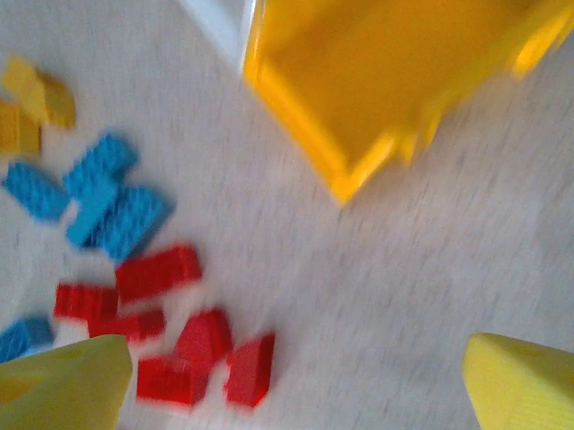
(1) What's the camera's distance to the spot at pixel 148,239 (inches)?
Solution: Roughly 11.8 inches
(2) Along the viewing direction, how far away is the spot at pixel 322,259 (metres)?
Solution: Roughly 0.260 metres
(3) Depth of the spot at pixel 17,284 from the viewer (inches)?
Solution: Roughly 13.6 inches
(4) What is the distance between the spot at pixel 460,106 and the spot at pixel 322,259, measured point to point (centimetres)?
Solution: Roughly 14.1 centimetres
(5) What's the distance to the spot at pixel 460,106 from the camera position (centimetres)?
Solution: Roughly 24.3 centimetres
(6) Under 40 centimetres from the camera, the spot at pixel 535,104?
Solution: Yes
